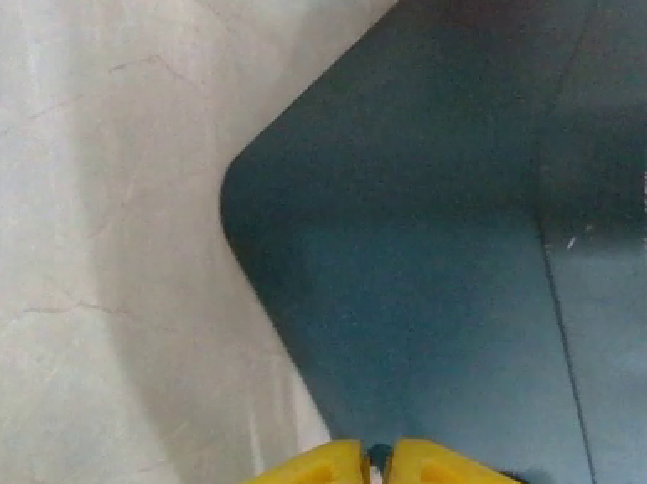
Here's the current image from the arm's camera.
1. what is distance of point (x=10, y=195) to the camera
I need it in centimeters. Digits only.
8.9
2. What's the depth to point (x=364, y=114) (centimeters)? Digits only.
12.0
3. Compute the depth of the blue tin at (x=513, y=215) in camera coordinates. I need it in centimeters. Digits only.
8.8
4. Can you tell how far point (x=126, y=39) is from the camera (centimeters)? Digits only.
10.5
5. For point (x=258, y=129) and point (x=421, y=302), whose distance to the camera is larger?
point (x=258, y=129)
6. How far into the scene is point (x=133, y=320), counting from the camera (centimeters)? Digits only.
10.5
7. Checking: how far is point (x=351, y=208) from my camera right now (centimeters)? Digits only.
10.4
